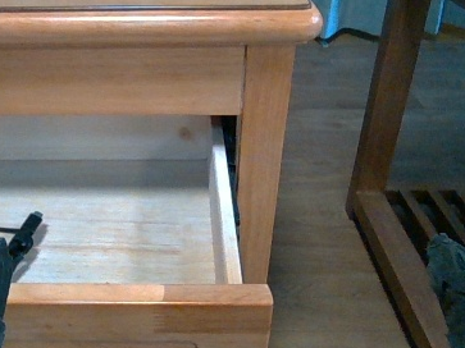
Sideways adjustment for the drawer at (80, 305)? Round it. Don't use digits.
two inches left

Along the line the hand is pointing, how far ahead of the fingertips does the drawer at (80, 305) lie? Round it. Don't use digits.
four inches

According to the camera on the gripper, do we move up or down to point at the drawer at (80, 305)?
down

